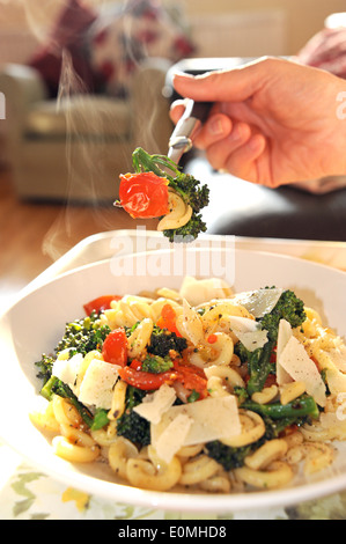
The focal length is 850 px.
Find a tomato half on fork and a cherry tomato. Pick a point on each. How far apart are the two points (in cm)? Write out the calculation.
Tomato half on fork: at (144, 195), depth ≈ 50.9 cm
Cherry tomato: at (146, 379), depth ≈ 48.5 cm
Offset in the image plane ≈ 10.7 cm
Depth offset = 50.9 − 48.5 = 2.4 cm
Straight-line distance = √(offset in the image plane² + depth offset²) = √(10.7² + 2.4²) = 11.0 cm
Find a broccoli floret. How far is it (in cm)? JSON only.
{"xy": [272, 329], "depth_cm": 51.4}
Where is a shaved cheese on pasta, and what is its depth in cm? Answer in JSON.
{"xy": [203, 421], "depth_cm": 45.7}
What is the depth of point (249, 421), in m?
0.466
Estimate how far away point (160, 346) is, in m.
0.510
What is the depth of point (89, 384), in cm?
48.5
